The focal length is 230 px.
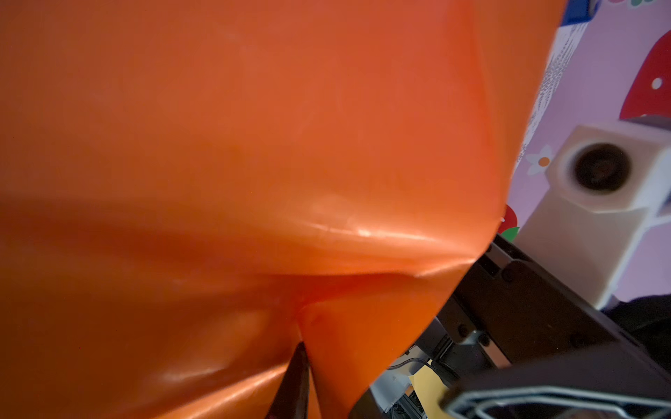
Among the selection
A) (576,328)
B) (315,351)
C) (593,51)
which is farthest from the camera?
(593,51)

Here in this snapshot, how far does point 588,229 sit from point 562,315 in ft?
0.148

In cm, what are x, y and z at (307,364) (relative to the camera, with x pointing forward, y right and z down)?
(8.1, -0.6, 4.6)

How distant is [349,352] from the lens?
0.085 m

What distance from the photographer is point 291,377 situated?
0.074m

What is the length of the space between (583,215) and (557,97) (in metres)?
0.525

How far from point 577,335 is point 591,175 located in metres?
0.072

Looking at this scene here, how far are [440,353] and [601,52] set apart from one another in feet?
1.902

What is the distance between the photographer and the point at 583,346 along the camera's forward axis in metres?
0.110

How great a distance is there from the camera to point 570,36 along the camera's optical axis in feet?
1.184

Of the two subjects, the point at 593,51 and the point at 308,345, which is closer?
the point at 308,345

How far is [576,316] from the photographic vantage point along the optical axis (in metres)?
0.113

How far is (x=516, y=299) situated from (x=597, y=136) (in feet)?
0.279

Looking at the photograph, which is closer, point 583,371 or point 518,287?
point 583,371

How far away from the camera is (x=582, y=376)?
0.087m

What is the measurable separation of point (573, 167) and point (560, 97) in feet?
1.735

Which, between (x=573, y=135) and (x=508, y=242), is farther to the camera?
(x=508, y=242)

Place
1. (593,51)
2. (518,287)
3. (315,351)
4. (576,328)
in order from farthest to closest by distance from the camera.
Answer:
1. (593,51)
2. (518,287)
3. (576,328)
4. (315,351)

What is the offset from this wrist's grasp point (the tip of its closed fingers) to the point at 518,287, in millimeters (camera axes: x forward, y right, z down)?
(42, 113, -14)

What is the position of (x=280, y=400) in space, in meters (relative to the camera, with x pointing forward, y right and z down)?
(0.066, -0.013, 0.047)

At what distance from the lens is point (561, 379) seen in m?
0.086

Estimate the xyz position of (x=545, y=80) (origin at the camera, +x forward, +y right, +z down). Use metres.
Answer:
(0.382, 0.359, -0.213)

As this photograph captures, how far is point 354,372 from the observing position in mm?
76

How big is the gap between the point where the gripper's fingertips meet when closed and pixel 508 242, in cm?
13.8

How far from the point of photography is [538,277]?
128 millimetres
